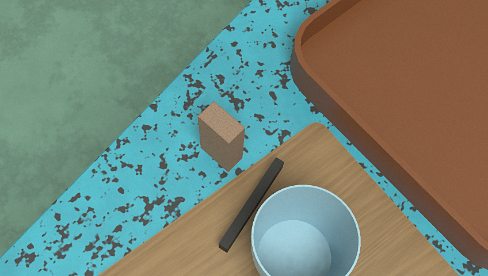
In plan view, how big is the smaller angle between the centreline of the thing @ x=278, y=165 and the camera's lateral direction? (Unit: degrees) 58 degrees
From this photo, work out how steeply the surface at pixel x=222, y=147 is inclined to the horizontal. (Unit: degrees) 90 degrees
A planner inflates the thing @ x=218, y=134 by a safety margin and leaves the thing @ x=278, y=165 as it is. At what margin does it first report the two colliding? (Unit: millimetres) 30 mm
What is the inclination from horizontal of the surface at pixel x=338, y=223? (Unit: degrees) 85 degrees
